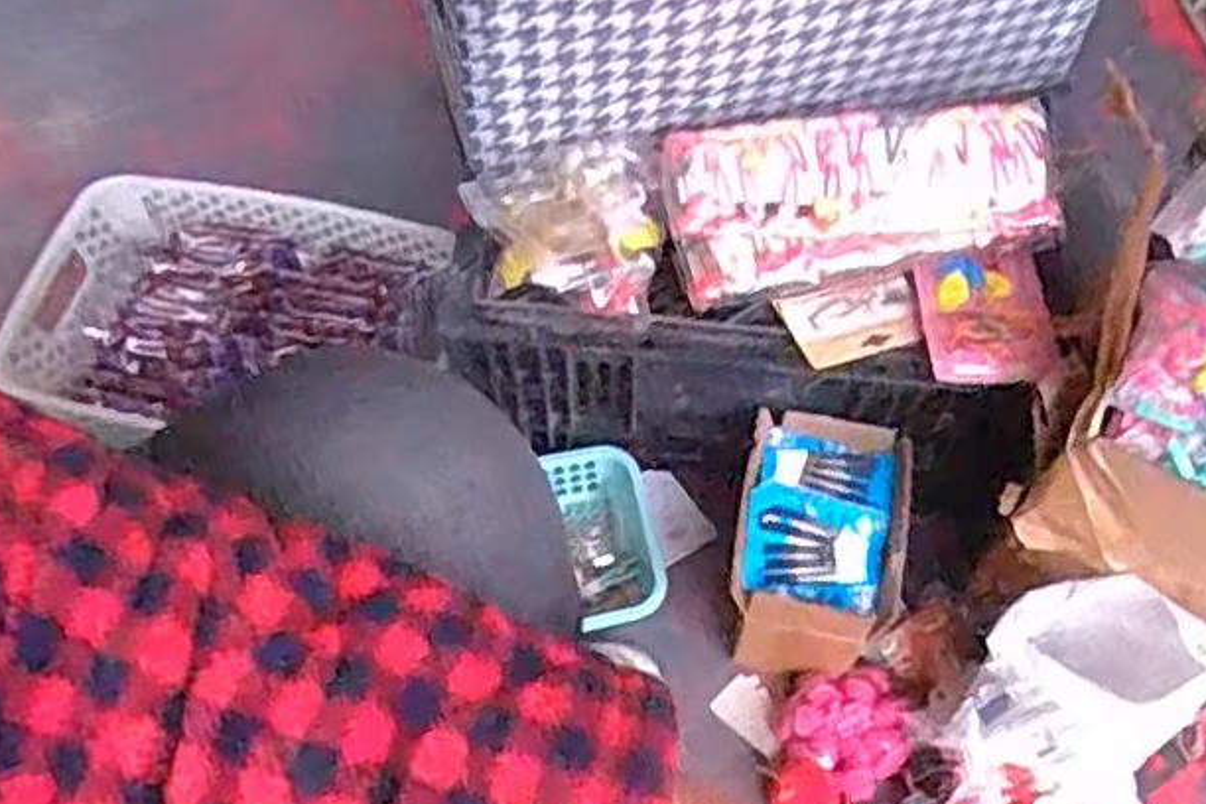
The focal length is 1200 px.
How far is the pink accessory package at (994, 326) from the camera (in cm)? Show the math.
Opposite edges: (918, 318), (1051, 318)
Actual size ≈ 8.1 cm
Size in pixels = 1051 - 918 = 133 px
Distance from the camera = focal length × actual size / size in pixels = 1200 × 8.1 / 133 = 73.1 cm
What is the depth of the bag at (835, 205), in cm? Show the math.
Opposite edges: (668, 229), (1052, 161)
Actual size ≈ 23.3 cm
Size in pixels = √((1052 - 668)² + (229 - 161)²) = 390 px
Distance from the camera = focal length × actual size / size in pixels = 1200 × 23.3 / 390 = 71.7 cm
